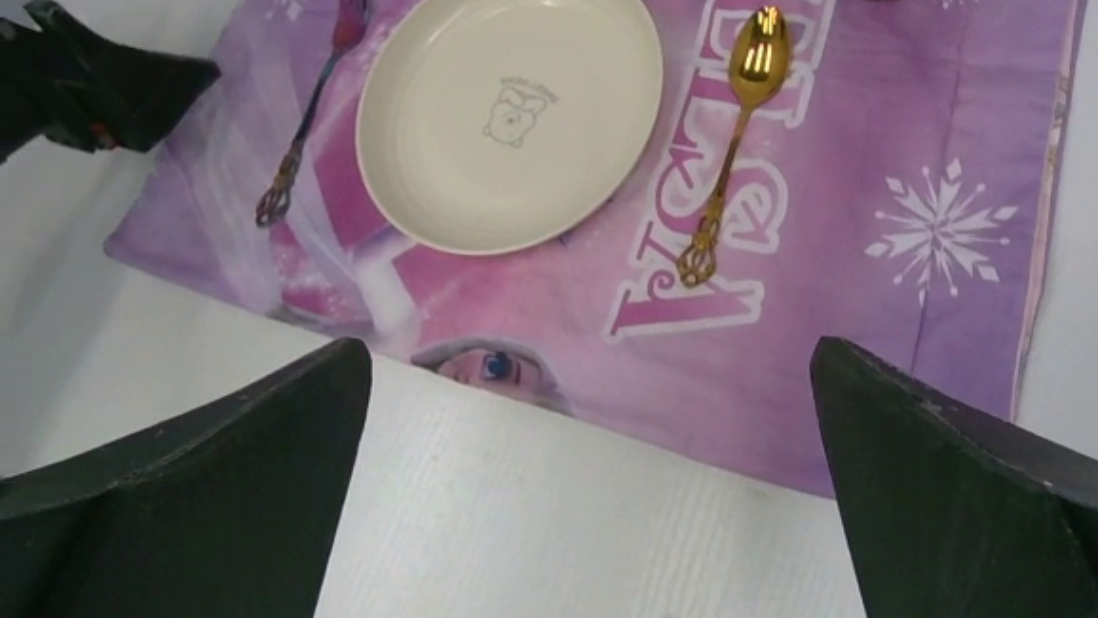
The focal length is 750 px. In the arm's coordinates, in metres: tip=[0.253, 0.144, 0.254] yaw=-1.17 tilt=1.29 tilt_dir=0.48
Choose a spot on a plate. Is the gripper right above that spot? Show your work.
Plate: at (508, 111)
Going straight down, the gripper lands at: (735, 477)
Error right in the image ≈ -0.123 m
Error up in the image ≈ 0.223 m
Image right, in the arm's axes = (cos(yaw), sin(yaw)) = (cos(-1.17), sin(-1.17)) = (0.390, -0.921)
Image up, in the arm's axes = (-sin(yaw), cos(yaw)) = (0.921, 0.390)
Move = error right · image right + error up · image up = -0.123 · (0.390, -0.921) + 0.223 · (0.921, 0.390) = (0.157, 0.200) m
New position = tip + move = (0.253, 0.144) + (0.157, 0.200) = (0.410, 0.344) m
Length of the move = √(0.157² + 0.200²) = 0.254 m
Lined up (within 0.02 m)? 0.254 ≥ 0.02, so no
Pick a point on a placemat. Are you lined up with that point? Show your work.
Placemat: at (893, 189)
Going straight down, the gripper lands at: (735, 477)
Error right in the image ≈ 0.092 m
Error up in the image ≈ 0.138 m
Image right, in the arm's axes = (cos(yaw), sin(yaw)) = (cos(-1.17), sin(-1.17)) = (0.390, -0.921)
Image up, in the arm's axes = (-sin(yaw), cos(yaw)) = (0.921, 0.390)
Move = error right · image right + error up · image up = 0.092 · (0.390, -0.921) + 0.138 · (0.921, 0.390) = (0.163, -0.031) m
New position = tip + move = (0.253, 0.144) + (0.163, -0.031) = (0.416, 0.113) m
Length of the move = √(0.163² + (-0.031)²) = 0.166 m
Lined up (within 0.02 m)? 0.166 ≥ 0.02, so no
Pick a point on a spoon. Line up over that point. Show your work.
Spoon: at (762, 46)
Going straight down, the gripper lands at: (735, 477)
Error right in the image ≈ 0.035 m
Error up in the image ≈ 0.223 m
Image right, in the arm's axes = (cos(yaw), sin(yaw)) = (cos(-1.17), sin(-1.17)) = (0.390, -0.921)
Image up, in the arm's axes = (-sin(yaw), cos(yaw)) = (0.921, 0.390)
Move = error right · image right + error up · image up = 0.035 · (0.390, -0.921) + 0.223 · (0.921, 0.390) = (0.219, 0.055) m
New position = tip + move = (0.253, 0.144) + (0.219, 0.055) = (0.472, 0.199) m
Length of the move = √(0.219² + 0.055²) = 0.226 m
Lined up before the move (within 0.02 m)? 0.226 ≥ 0.02, so no
